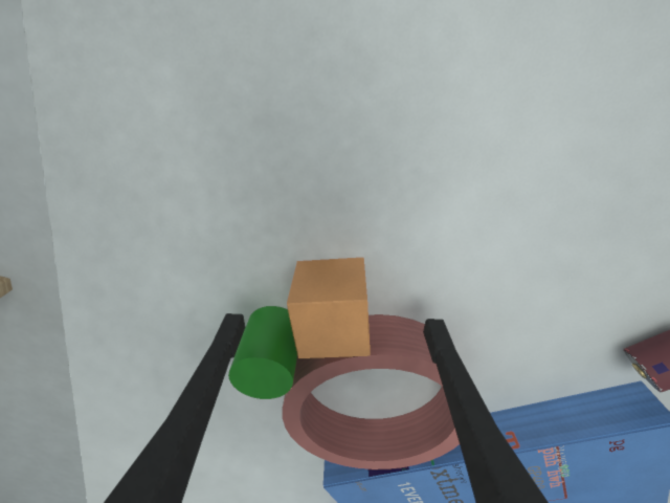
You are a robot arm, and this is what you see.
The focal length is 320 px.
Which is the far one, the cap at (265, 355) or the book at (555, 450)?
the book

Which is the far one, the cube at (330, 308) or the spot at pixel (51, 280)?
the spot at pixel (51, 280)

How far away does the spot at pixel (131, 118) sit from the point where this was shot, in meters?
~0.109 m

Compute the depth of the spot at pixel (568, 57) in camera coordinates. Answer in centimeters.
~9.5 cm

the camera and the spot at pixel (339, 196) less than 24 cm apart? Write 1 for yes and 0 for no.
1

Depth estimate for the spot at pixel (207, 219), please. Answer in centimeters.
~12.7 cm

